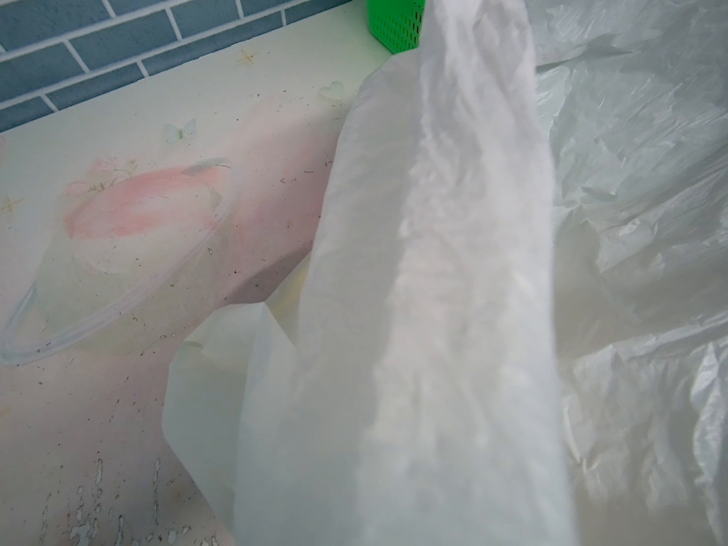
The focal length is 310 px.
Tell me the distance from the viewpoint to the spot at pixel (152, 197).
about 0.330 m
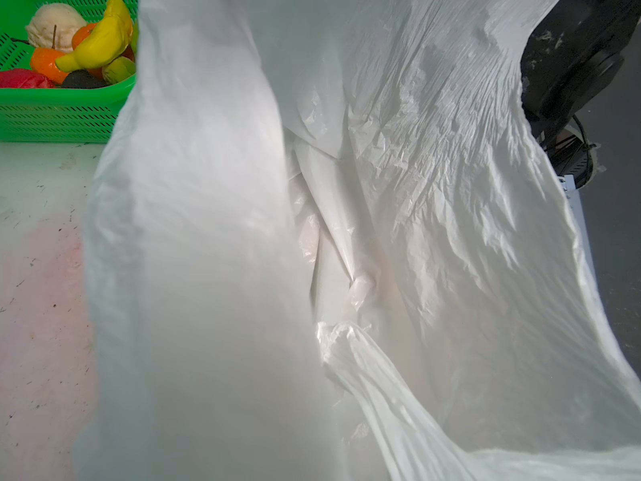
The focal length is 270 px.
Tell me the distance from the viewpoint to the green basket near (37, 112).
about 0.312 m
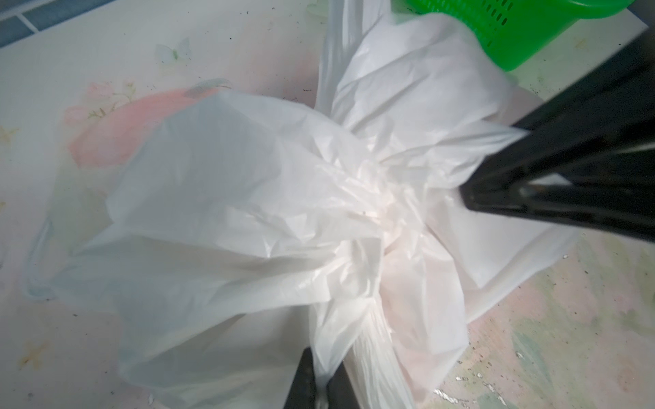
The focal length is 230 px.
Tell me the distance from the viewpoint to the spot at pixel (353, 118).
about 0.090 m
